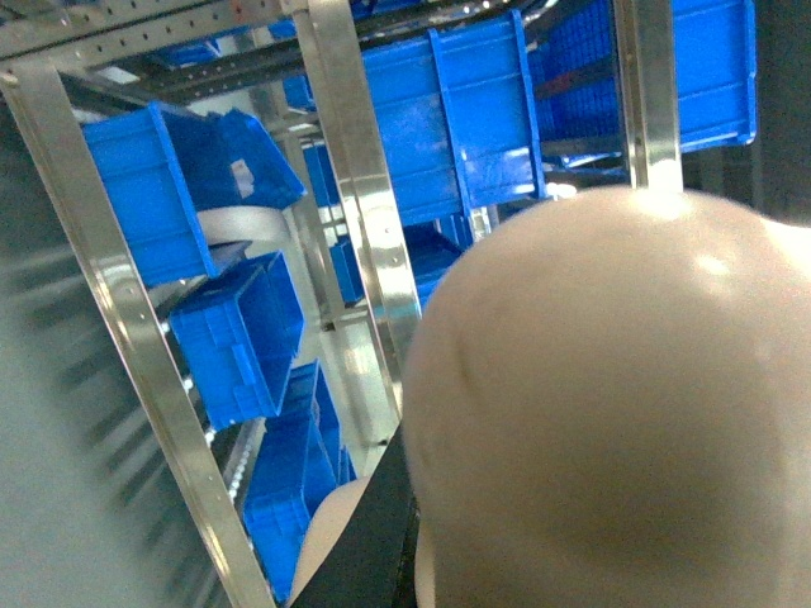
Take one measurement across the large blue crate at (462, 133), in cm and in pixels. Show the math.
True size: about 32.7 cm
Opposite edges: (440, 34), (478, 205)
Size in the image = sqrt((478 - 440)^2 + (205 - 34)^2) = 175 px
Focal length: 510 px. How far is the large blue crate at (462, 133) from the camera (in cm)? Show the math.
Distance = focal length * true size / size in the image = 510 * 32.7 / 175 = 95.3 cm
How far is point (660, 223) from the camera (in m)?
0.060
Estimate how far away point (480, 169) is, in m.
1.049
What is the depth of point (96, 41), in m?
1.027
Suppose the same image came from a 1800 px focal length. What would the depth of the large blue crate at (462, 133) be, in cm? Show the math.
Distance = focal length * true size / size in the image = 1800 * 32.7 / 175 = 336.3 cm
